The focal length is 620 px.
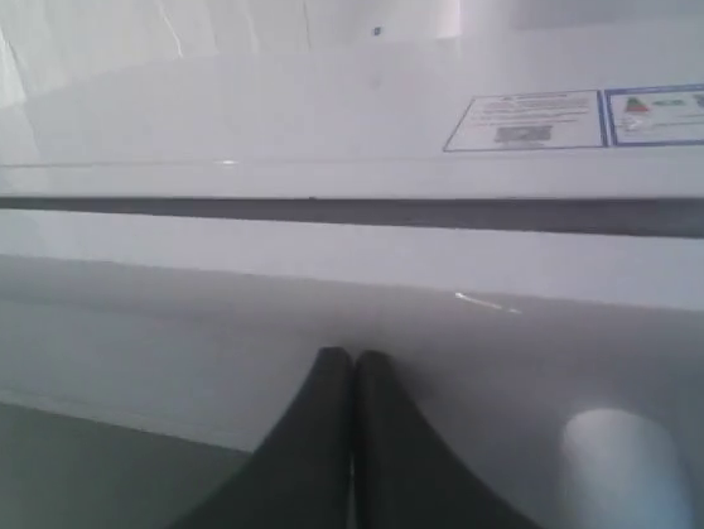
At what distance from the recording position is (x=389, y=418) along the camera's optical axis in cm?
9.0

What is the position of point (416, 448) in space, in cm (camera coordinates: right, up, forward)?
(0.8, -2.4, 8.2)

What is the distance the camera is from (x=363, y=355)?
0.113 meters

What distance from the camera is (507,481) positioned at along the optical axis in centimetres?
12.1

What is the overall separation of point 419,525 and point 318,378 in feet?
0.136

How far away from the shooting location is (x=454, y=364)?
11.2 cm

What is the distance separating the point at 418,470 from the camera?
7.7 cm

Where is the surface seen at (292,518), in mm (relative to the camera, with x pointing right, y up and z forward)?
(-6, -27, 68)

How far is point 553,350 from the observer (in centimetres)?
10.4

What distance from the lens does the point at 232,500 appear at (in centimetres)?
7.2

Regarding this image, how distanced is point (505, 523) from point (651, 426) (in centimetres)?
5.2

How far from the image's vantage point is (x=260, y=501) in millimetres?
72

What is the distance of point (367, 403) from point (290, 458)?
0.019 m

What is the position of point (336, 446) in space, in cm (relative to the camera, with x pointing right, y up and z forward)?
(-0.2, -2.4, 8.5)

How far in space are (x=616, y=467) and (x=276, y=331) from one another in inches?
2.54

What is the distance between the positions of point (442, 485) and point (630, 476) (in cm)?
4.8

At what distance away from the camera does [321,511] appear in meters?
0.069
